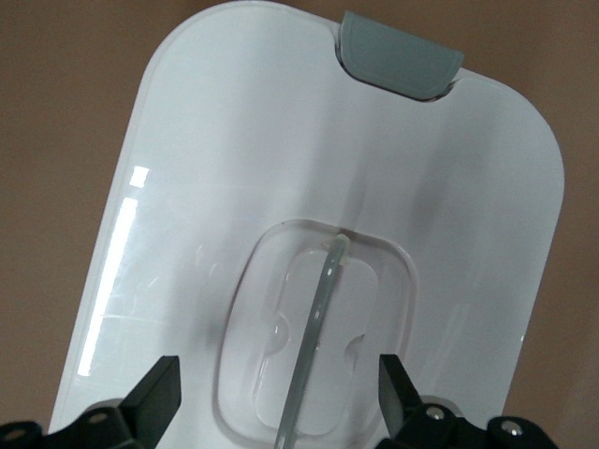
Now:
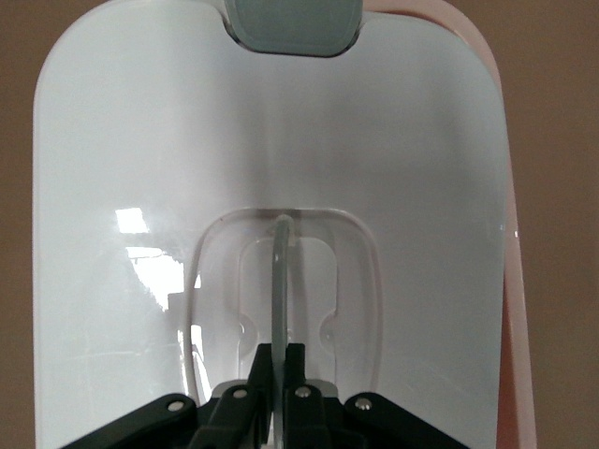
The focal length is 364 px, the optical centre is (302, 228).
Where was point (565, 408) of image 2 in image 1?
out of view
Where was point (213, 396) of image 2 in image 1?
moved
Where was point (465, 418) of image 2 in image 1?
out of view
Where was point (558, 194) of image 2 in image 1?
[556, 320]
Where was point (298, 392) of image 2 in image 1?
on the gripper
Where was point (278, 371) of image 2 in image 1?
on the gripper
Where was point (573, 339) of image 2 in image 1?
out of view
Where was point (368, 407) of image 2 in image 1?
on the gripper
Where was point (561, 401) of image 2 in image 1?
out of view
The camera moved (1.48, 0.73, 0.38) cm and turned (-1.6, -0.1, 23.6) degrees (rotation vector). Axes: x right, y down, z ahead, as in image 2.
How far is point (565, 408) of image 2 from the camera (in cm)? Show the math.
Match in image 1: out of view, so can't triangulate
Depth ≈ 38.2 cm
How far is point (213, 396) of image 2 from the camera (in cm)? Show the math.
Match in image 1: it moved, so can't triangulate
Depth ≈ 12.4 cm
